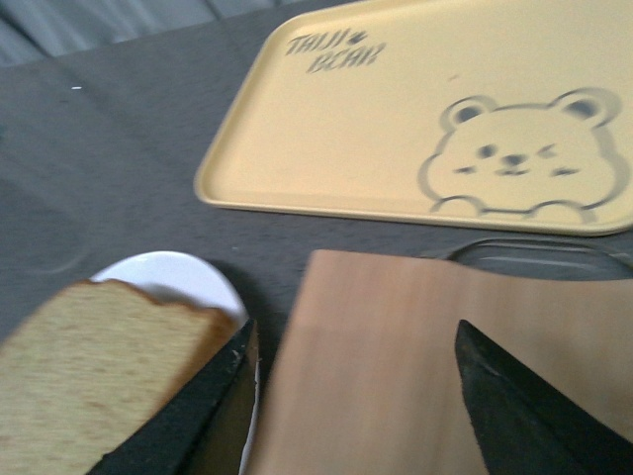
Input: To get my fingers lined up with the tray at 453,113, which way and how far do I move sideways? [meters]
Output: 0.083 m to the right.
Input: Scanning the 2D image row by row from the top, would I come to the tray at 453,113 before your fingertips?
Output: Yep.
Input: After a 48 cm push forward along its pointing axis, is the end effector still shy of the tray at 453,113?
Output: Nope.
